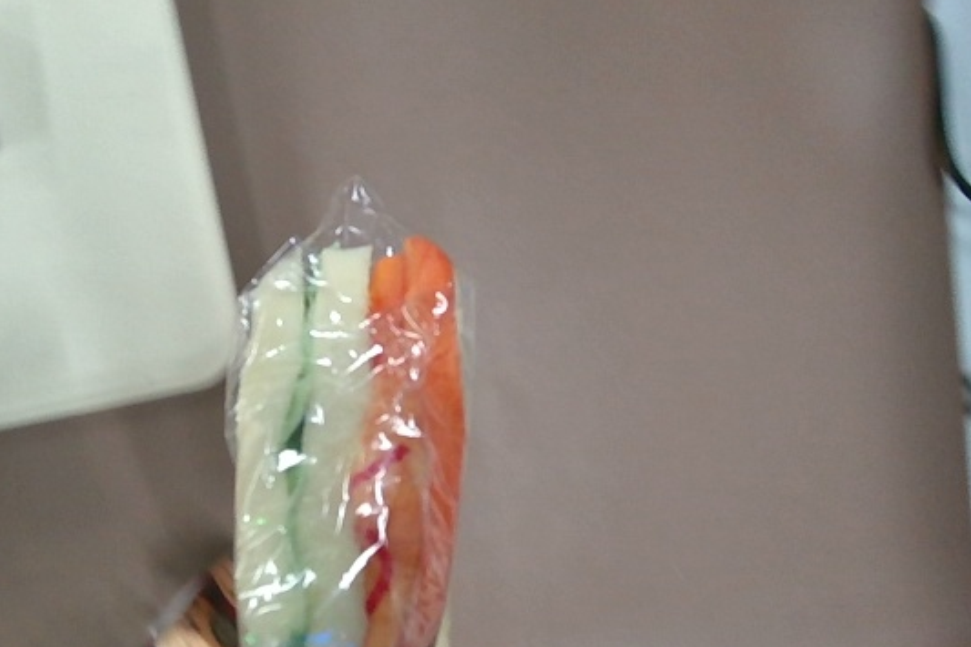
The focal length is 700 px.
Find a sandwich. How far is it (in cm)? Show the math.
Pixel: (348, 505)
Edge pixels: (235, 495), (457, 504)
Size in the image = √((457 − 235)² + (504 − 495)²) = 222 px
Physical size ≈ 4.0 cm
Depth = focal length × physical size ÷ size in the image = 700 × 4.0 ÷ 222 = 12.6 cm
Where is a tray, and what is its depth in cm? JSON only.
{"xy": [44, 270], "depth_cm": 41.0}
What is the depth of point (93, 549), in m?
0.427
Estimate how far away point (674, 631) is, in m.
0.451
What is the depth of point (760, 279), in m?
0.435
